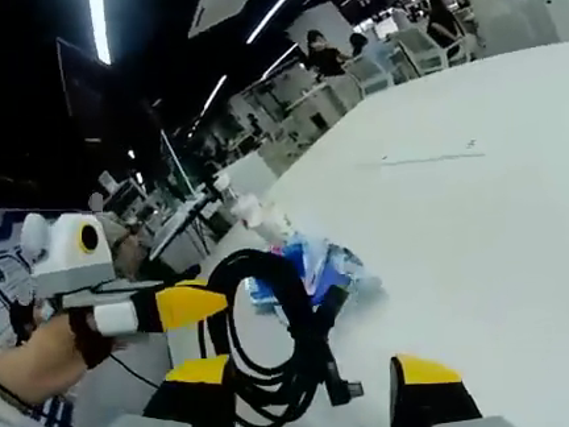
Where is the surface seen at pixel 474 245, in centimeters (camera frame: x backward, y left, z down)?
(-23.7, -19.6, 3.0)

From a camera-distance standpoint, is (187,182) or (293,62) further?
(293,62)

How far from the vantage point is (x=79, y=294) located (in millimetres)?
172

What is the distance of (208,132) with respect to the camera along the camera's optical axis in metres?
5.277

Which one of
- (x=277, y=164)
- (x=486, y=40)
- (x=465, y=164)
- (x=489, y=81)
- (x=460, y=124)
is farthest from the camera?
(x=277, y=164)

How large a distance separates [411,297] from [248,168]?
2.248m

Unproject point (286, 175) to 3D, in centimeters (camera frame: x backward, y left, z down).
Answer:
(-99.0, -0.7, -13.5)

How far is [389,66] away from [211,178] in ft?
8.637

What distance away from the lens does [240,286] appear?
544 mm

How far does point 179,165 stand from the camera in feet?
2.664

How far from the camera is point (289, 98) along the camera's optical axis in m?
5.244

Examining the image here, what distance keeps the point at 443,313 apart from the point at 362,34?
3.363 metres

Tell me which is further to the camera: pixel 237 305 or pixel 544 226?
pixel 237 305

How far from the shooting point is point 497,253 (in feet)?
0.683

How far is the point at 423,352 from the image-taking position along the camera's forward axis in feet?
0.636

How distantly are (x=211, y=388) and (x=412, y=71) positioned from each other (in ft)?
11.505

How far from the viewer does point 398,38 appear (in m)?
2.227

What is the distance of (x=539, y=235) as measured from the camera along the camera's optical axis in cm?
18.0

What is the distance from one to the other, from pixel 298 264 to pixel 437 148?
0.319m

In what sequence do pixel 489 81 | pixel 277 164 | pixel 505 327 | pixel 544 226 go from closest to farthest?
pixel 505 327 → pixel 544 226 → pixel 489 81 → pixel 277 164

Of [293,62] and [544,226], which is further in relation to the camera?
[293,62]

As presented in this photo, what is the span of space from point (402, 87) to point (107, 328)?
3.714 feet

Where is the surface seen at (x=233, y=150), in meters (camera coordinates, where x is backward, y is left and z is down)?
(-5.354, 1.007, -1.243)
